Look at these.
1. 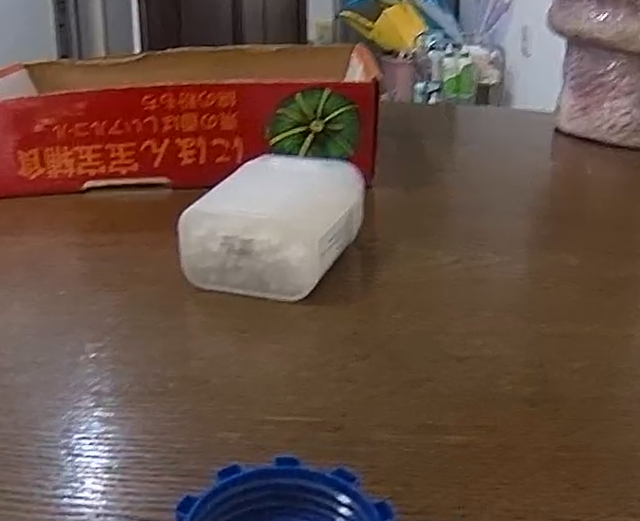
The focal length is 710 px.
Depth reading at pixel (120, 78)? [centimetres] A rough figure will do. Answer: 64 cm
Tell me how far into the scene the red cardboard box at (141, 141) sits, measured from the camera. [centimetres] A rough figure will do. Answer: 44 cm
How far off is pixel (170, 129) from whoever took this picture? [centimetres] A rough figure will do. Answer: 44 cm
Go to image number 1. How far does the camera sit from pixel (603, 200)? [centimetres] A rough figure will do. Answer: 46 cm
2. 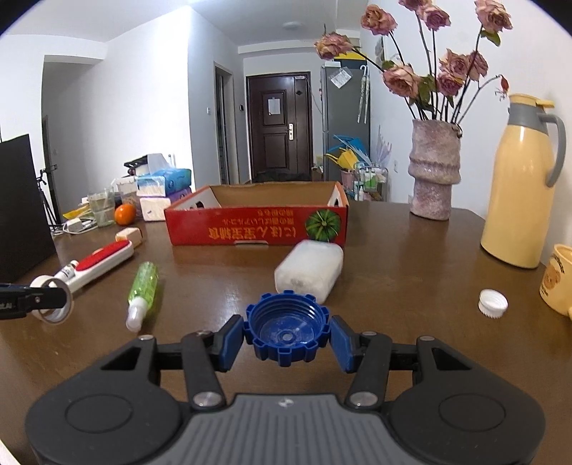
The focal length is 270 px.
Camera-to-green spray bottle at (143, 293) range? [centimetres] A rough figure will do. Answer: 29 cm
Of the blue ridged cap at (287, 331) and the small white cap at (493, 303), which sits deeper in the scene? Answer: The small white cap
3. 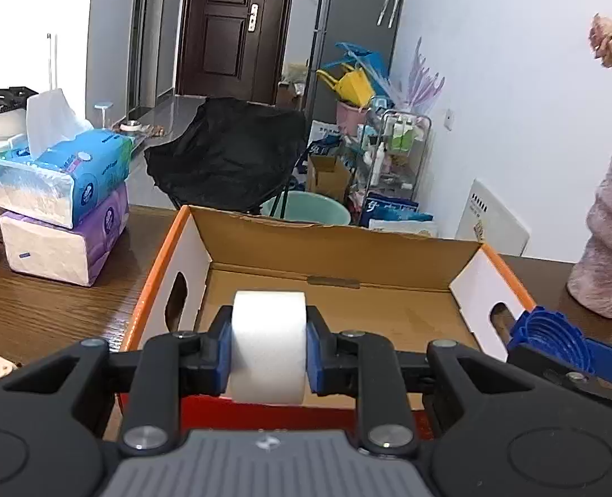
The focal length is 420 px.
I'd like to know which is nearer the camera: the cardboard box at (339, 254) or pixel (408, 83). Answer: The cardboard box at (339, 254)
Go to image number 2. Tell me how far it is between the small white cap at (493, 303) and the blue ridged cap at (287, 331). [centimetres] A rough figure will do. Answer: 27 cm
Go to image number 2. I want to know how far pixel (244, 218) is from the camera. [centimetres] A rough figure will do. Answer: 44 cm
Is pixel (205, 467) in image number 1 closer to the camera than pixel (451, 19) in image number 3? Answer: Yes
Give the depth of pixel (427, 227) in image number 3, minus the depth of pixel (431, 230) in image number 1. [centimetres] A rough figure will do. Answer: 131 cm
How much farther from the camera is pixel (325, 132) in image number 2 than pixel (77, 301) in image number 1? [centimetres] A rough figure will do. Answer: 257 cm
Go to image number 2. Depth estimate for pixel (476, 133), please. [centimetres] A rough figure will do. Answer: 68 cm
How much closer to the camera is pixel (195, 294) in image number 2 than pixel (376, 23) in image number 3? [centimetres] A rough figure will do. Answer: 224 cm
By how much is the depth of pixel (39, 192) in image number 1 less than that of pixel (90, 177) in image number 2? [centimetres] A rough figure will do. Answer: 246 cm
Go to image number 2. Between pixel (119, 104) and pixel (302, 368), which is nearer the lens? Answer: Pixel (302, 368)
